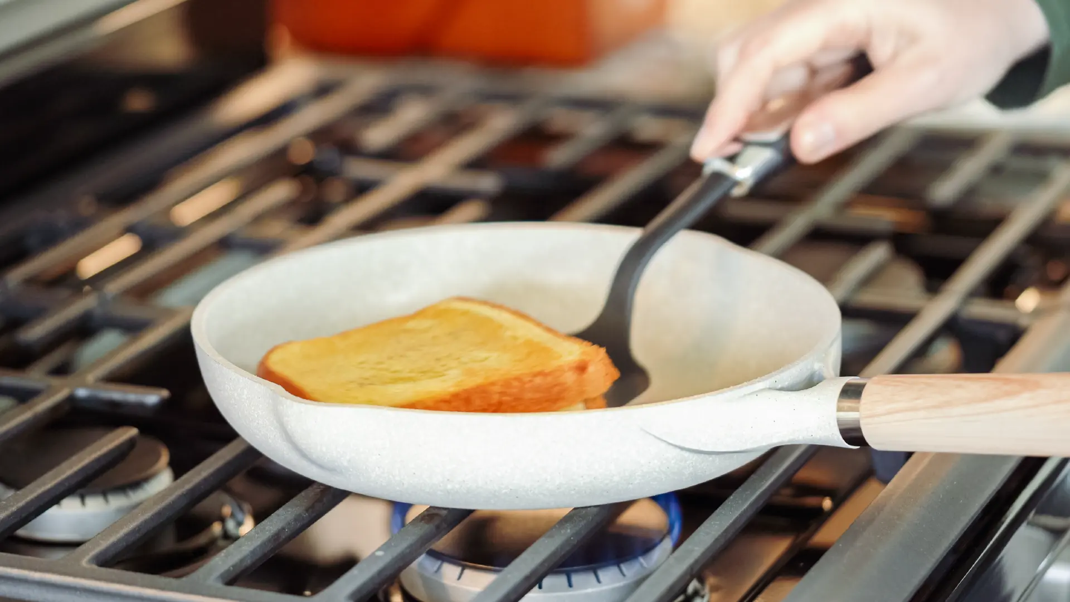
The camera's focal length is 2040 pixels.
Size-wise, of the toast slice located at (446, 362) and the burner cap located at (531, 524), the bigger one is the toast slice.
